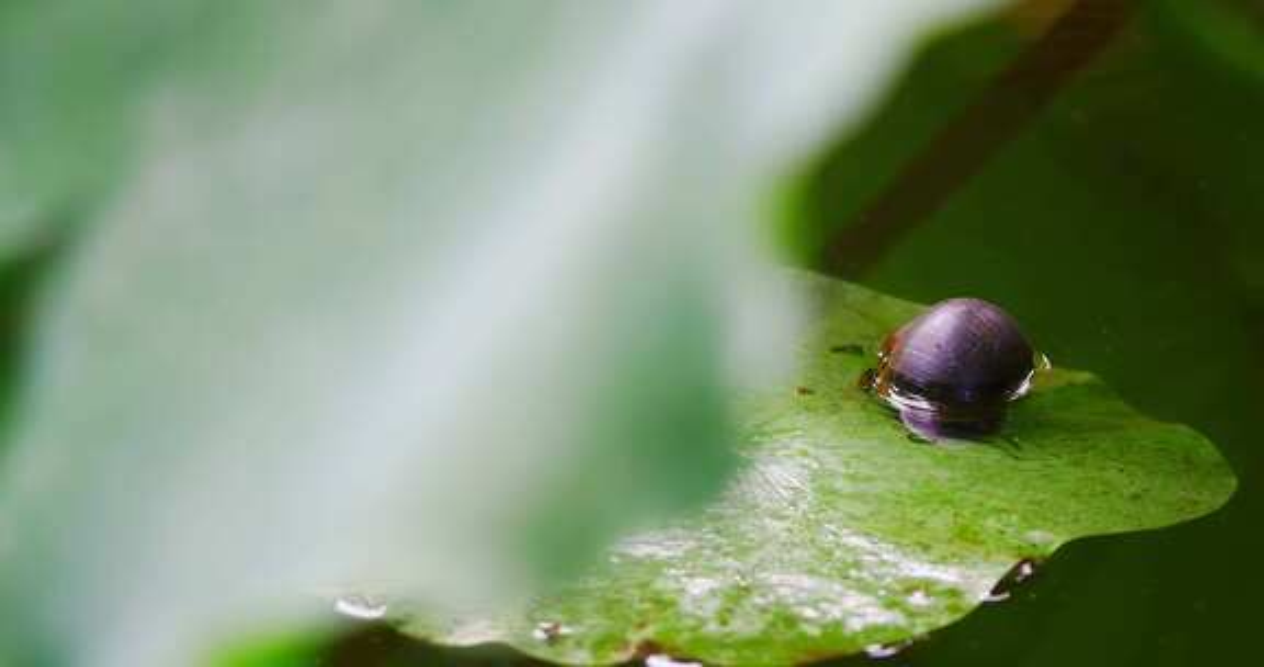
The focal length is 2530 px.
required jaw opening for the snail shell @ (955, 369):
30 millimetres.
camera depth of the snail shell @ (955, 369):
472 millimetres.
